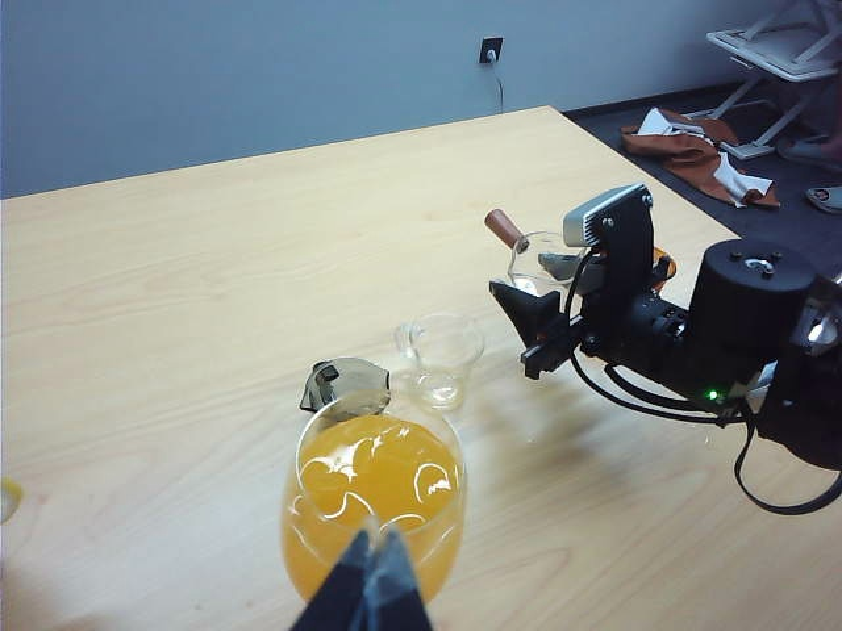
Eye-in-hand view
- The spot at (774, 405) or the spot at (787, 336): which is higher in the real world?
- The spot at (787, 336).
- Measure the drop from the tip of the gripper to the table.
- Around 11.8in.
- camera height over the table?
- Around 15.5in.
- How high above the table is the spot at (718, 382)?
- Around 4.9in.
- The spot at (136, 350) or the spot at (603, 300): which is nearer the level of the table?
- The spot at (136, 350).
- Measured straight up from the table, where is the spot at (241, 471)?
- Around 0.0in.
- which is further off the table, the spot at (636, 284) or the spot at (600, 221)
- The spot at (600, 221).
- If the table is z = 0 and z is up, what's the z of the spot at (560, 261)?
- Around 4.8in.
